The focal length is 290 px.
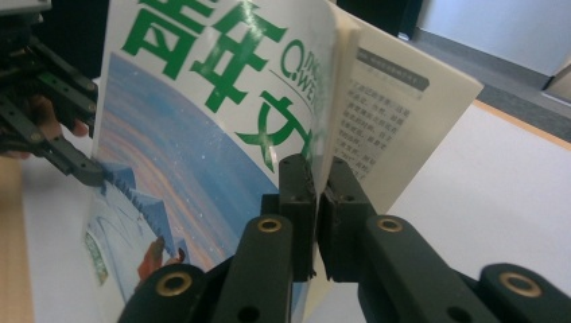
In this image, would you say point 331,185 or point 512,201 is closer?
point 331,185

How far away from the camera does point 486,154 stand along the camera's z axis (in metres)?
0.317

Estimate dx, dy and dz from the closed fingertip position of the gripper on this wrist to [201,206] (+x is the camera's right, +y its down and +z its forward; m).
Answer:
(-0.056, 0.019, 0.053)

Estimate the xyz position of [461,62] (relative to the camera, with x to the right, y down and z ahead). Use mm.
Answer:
(984, -549, 1622)

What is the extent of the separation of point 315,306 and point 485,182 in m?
0.210

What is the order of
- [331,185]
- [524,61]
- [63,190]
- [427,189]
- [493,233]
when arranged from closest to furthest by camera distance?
[331,185] < [493,233] < [427,189] < [63,190] < [524,61]

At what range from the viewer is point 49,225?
0.287 m

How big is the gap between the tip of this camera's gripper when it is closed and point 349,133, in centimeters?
6.7

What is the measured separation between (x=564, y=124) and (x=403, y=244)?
1708 mm

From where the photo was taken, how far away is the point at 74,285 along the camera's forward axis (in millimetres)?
243

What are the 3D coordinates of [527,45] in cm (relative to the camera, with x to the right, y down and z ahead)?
(116.5, -55.8, 139.8)

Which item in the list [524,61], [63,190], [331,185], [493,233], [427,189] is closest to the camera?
[331,185]

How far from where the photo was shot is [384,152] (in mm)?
163

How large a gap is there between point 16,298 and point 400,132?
1.053 ft

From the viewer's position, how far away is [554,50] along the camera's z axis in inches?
52.53

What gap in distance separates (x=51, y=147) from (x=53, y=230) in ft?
0.434

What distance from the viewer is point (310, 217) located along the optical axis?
7.9 cm

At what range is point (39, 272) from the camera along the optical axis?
254mm

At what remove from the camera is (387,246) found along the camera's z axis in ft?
0.204

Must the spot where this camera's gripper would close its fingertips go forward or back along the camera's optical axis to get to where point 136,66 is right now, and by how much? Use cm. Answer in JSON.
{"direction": "forward", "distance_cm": 6.1}

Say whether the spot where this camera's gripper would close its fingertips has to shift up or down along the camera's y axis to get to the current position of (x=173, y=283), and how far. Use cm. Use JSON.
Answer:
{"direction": "down", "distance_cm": 1.8}

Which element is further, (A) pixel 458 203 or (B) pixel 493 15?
(B) pixel 493 15

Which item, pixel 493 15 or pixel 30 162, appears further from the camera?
pixel 493 15

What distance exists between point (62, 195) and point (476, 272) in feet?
1.322

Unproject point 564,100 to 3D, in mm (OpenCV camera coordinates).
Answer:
(1308, -283, 1360)

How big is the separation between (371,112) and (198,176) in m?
0.102

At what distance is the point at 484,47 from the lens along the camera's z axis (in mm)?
1550
